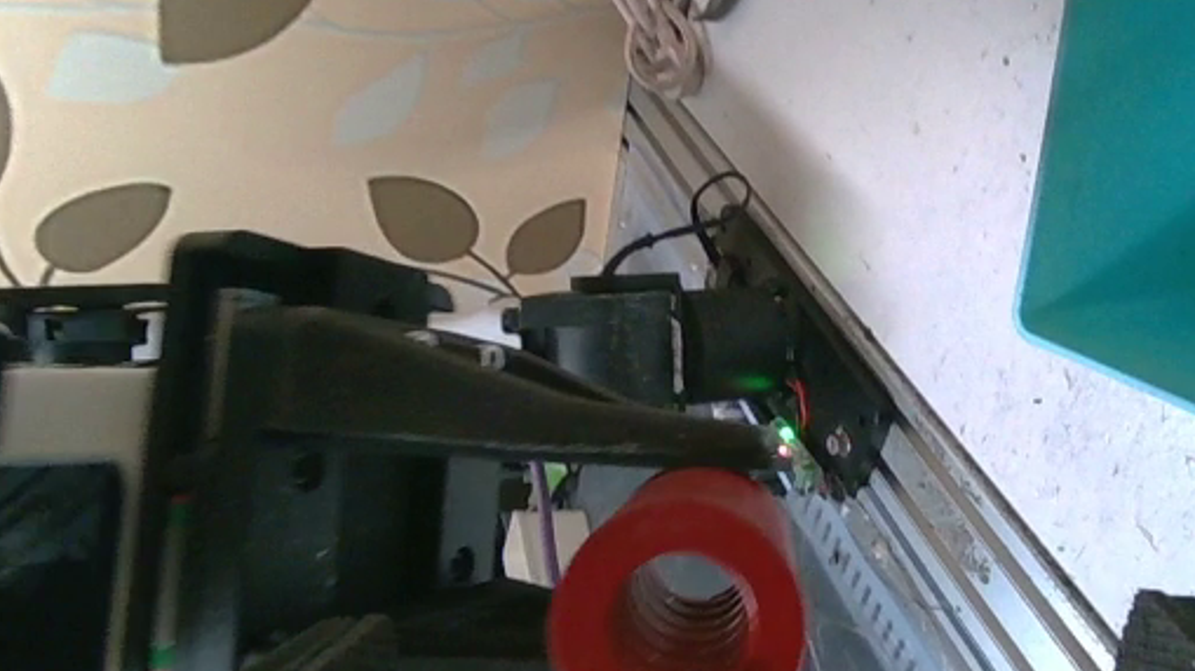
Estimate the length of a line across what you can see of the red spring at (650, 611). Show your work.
Real size ≈ 3.1 cm
Edge pixels: (552, 611), (804, 611)
Size in the image = 804 - 552 = 252 px
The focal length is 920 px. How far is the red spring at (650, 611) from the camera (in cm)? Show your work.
Distance from the camera = focal length × real size / size in the image = 920 × 3.1 / 252 = 11.3 cm
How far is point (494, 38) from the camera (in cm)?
68.1
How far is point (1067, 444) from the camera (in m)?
0.340
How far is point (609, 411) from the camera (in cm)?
15.1
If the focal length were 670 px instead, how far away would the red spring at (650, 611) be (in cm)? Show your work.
Distance from the camera = focal length × real size / size in the image = 670 × 3.1 / 252 = 8.2 cm
